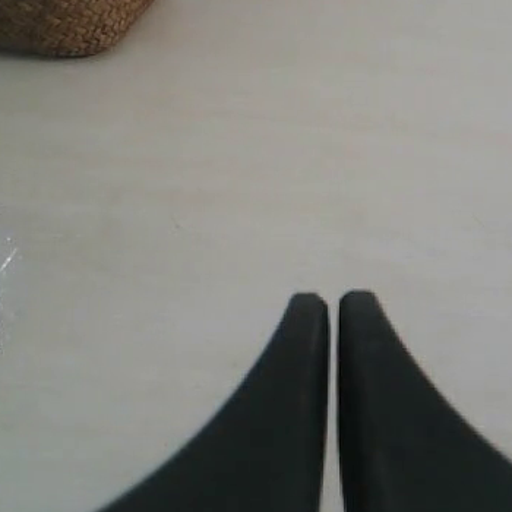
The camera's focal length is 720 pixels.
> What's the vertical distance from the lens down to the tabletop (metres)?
0.268
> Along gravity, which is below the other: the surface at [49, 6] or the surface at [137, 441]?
surface at [137, 441]
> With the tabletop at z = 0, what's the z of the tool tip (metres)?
0.173
